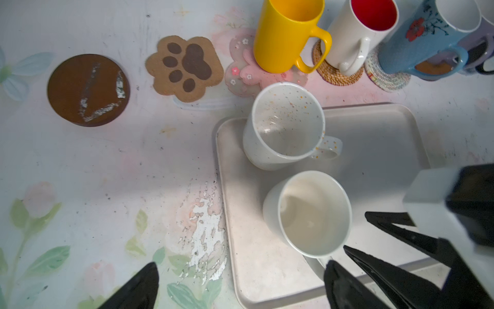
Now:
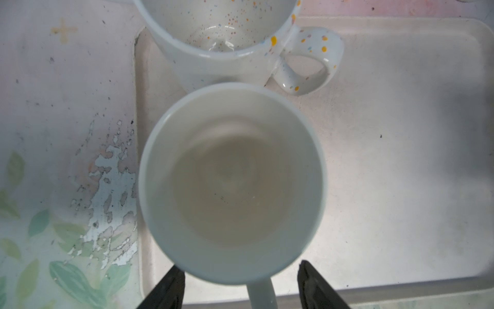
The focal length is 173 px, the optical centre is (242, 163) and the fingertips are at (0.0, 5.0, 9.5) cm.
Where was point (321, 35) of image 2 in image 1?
[333, 141]
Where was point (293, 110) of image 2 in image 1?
[337, 183]
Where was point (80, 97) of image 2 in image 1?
[181, 169]
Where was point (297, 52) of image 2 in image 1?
[322, 147]
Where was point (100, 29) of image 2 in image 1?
[190, 127]
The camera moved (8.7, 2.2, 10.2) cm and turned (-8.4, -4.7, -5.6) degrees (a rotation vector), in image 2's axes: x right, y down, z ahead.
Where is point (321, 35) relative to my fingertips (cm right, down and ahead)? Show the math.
Same point in image 1: (333, 141)
Lens distortion: small
Corrected for the turn = (333, 141) rotated by (8.4, 4.7, 5.6) degrees = (358, 123)
Shift in y = 123 - 35 = 88 px
Pixels from centre = 123 - 163 = -40 px
Depth = (focal length · move down - pixels from centre · move ahead) / shift = (173 · 2.2 - (-40) · 10.2) / 88 = (380.6 - (-408)) / 88 = 788.6 / 88 = 9.0 cm
Right of the camera ≈ 4.1 cm
Down from the camera ≈ -6.2 cm
From the fingertips = (right, down, depth) - fingertips = (4.1, -6.2, 9.0) - (0.0, 5.0, 9.5) = (4.1, -11.2, -0.5) cm
Would closing now pinch that exact spot? no
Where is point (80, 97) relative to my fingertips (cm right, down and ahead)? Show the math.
Same point in image 1: (181, 169)
Lens distortion: small
Corrected for the turn = (181, 169) rotated by (8.4, 4.7, 5.6) degrees = (197, 139)
Shift in x = 197 - 80 = 117 px
Pixels from centre = 197 - 242 = -45 px
Depth = (focal length · move right - pixels from centre · move ahead) / shift = (173 · 8.7 - (-45) · 10.2) / 117 = (1505.1 - (-459)) / 117 = 1964.1 / 117 = 16.8 cm
Right of the camera ≈ -15.6 cm
Down from the camera ≈ -6.1 cm
From the fingertips = (right, down, depth) - fingertips = (-15.6, -6.1, 16.8) - (0.0, 5.0, 9.5) = (-15.6, -11.1, 7.3) cm
Would closing now pinch that exact spot? no
